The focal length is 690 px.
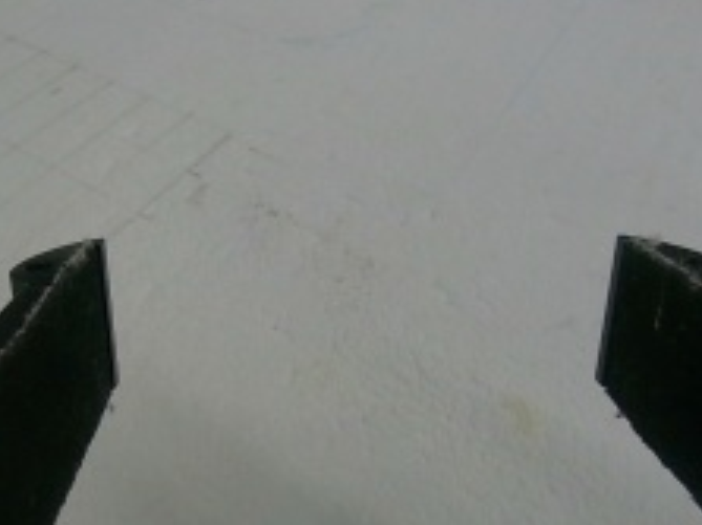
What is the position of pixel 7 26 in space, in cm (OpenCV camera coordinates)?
(-14.8, -10.2, 28.0)

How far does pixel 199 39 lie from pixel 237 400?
0.563 feet

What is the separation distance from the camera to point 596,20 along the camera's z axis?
0.304 m

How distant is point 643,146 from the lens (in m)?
0.246

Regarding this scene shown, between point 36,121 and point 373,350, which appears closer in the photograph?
point 373,350

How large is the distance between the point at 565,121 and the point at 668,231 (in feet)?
0.188

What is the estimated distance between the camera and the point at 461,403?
173 millimetres

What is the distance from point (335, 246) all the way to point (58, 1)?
0.192 meters

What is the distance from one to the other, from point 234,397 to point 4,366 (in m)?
0.104

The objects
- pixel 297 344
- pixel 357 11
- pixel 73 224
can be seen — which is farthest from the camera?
pixel 357 11

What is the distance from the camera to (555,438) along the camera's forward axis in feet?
0.553

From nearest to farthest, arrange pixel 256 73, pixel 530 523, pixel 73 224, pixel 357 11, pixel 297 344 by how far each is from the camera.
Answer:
pixel 530 523 < pixel 297 344 < pixel 73 224 < pixel 256 73 < pixel 357 11

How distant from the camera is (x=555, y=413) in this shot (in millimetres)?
173

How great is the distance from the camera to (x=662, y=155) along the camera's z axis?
24.4 centimetres

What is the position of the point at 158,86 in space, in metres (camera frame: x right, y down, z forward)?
(-0.074, -0.067, 0.254)

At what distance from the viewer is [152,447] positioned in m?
0.158

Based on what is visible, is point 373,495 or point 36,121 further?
point 36,121

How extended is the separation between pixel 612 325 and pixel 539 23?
22.4 cm

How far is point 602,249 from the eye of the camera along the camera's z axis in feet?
0.694

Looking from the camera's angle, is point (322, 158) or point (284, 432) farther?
point (322, 158)

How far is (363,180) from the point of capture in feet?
0.740

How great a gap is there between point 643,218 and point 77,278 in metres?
0.184

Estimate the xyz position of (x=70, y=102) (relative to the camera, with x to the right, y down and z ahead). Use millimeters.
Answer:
(-105, -60, 246)
